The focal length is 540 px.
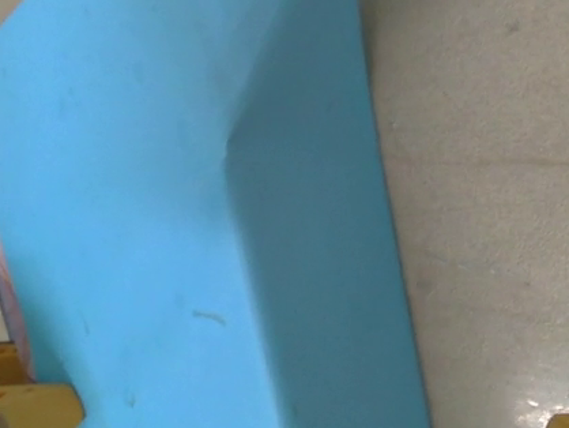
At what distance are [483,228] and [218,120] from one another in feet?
0.271

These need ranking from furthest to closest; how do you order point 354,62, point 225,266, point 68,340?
point 68,340 > point 354,62 > point 225,266

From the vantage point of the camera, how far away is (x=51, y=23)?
0.519 ft

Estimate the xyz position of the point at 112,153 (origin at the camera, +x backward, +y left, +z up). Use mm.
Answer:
(-154, 50, 17)

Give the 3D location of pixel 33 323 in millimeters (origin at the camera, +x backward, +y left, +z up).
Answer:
(-203, 98, -43)

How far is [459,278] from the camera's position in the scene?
0.164 meters

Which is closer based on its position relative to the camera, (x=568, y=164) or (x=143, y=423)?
(x=568, y=164)

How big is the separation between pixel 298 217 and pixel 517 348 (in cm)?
7.7

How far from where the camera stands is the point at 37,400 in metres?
0.181

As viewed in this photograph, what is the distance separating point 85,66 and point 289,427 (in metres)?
0.114

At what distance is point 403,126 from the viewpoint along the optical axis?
6.58 inches

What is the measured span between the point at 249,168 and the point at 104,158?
0.050 meters

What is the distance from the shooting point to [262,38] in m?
0.136

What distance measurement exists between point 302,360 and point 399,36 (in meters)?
0.098

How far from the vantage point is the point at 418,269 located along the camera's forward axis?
173 mm

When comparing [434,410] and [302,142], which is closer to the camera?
[302,142]

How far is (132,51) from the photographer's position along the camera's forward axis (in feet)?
0.467

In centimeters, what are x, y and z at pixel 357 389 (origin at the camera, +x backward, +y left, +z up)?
(-15.3, -2.1, -5.1)

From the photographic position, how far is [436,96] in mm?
159

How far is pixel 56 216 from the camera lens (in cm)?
17.8

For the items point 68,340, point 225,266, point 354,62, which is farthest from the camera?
point 68,340

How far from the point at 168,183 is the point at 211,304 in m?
0.034

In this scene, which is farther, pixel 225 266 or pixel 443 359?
pixel 443 359
